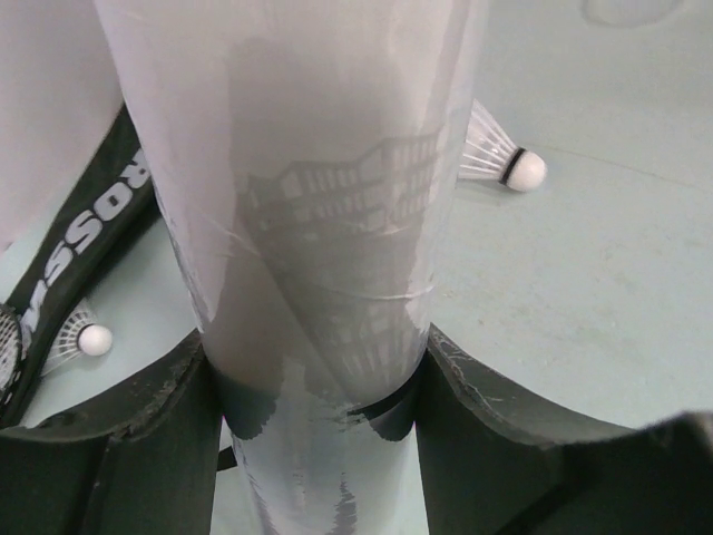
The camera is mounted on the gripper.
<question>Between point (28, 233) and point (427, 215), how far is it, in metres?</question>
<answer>~0.63 metres.</answer>
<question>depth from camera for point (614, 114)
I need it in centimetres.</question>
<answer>~33 centimetres.</answer>
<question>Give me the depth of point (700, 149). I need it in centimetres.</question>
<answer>~30 centimetres.</answer>
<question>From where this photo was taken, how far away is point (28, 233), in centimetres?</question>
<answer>~55 centimetres.</answer>
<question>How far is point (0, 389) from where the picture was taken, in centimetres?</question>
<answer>~42 centimetres.</answer>
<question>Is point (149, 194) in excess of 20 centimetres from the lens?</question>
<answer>Yes.</answer>
